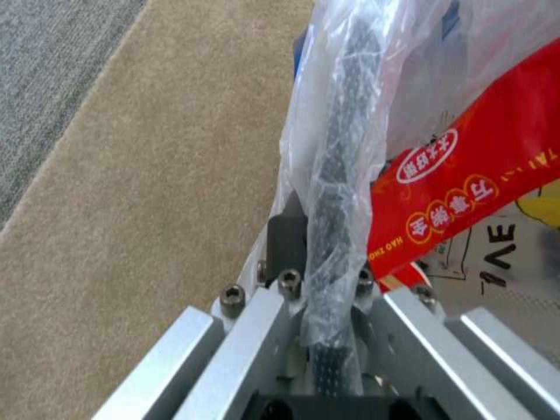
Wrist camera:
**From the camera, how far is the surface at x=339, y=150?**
~3.9 inches.

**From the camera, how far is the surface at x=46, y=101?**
~15.4 inches.

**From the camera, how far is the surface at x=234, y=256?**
~15.3 inches.

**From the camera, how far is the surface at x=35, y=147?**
~14.7 inches.

